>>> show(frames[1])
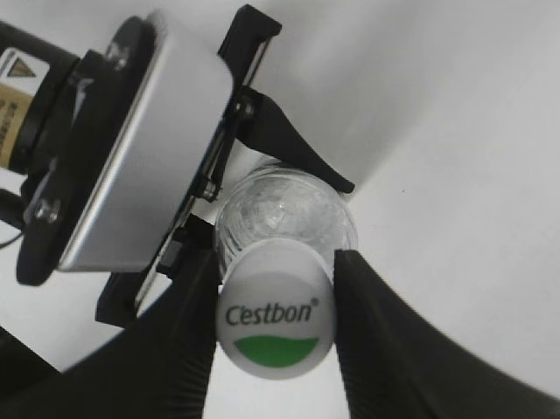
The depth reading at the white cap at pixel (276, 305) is 4.1 inches.
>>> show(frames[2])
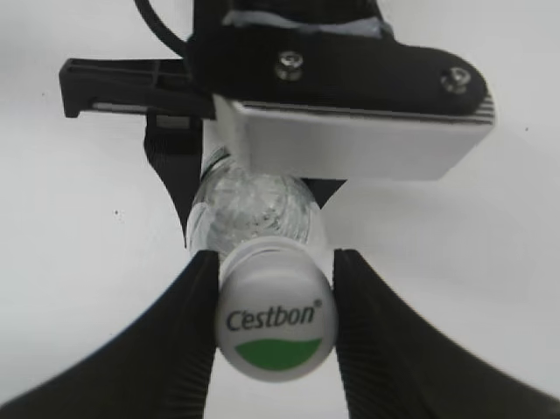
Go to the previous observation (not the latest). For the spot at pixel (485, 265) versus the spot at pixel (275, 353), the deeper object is the spot at pixel (485, 265).
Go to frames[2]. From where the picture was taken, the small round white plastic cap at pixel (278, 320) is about 4.0 inches away.
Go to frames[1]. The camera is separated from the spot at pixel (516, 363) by 11.6 inches.
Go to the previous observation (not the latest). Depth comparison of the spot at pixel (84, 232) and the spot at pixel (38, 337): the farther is the spot at pixel (38, 337).
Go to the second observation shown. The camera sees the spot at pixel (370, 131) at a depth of 4.2 inches.
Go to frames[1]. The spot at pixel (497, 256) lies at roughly 11.1 inches from the camera.
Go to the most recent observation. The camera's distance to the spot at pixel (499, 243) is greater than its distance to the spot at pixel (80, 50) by 3.1 inches.
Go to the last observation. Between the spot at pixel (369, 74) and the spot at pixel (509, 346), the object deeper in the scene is the spot at pixel (509, 346).
